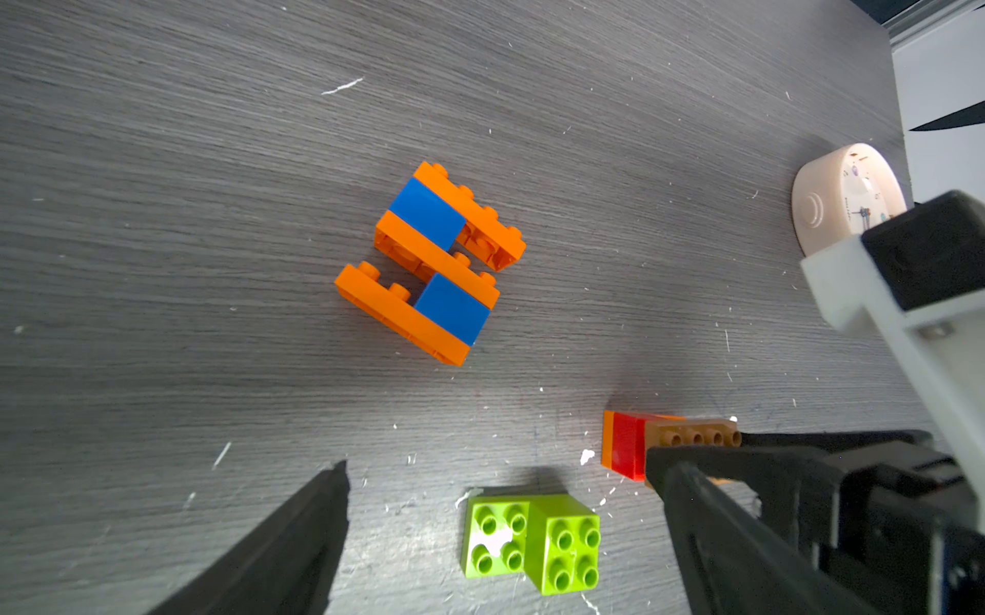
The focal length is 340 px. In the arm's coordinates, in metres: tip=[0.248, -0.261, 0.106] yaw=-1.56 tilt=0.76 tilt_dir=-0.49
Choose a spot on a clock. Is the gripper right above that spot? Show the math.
Clock: pixel (846, 197)
Where the gripper would land: (424, 434)
Offset right in the image ≈ 0.367 m
Offset up in the image ≈ 0.173 m
Image right, in the arm's axes = (cos(yaw), sin(yaw)) = (cos(-1.56), sin(-1.56)) = (0.011, -1.000)
Image up, in the arm's axes = (-sin(yaw), cos(yaw)) = (1.000, 0.011)
Move = offset right × image right + offset up × image up = 0.367 × (0.011, -1.000) + 0.173 × (1.000, 0.011) = (0.177, -0.365) m
New position = tip + move = (0.248, -0.261) + (0.177, -0.365) = (0.425, -0.626) m
Distance to move = √(0.177² + (-0.365)²) = 0.406 m
Lined up (within 0.02 m)? 0.406 ≥ 0.02, so no
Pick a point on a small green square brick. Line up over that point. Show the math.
Small green square brick: pixel (494, 545)
Where the gripper would land: (424, 434)
Offset right in the image ≈ 0.035 m
Offset up in the image ≈ -0.051 m
Image right, in the arm's axes = (cos(yaw), sin(yaw)) = (cos(-1.56), sin(-1.56)) = (0.011, -1.000)
Image up, in the arm's axes = (-sin(yaw), cos(yaw)) = (1.000, 0.011)
Move = offset right × image right + offset up × image up = 0.035 × (0.011, -1.000) + (-0.051) × (1.000, 0.011) = (-0.051, -0.036) m
New position = tip + move = (0.248, -0.261) + (-0.051, -0.036) = (0.197, -0.297) m
Distance to move = √((-0.051)² + (-0.036)²) = 0.062 m
Lined up already (within 0.02 m)? 0.062 ≥ 0.02, so no
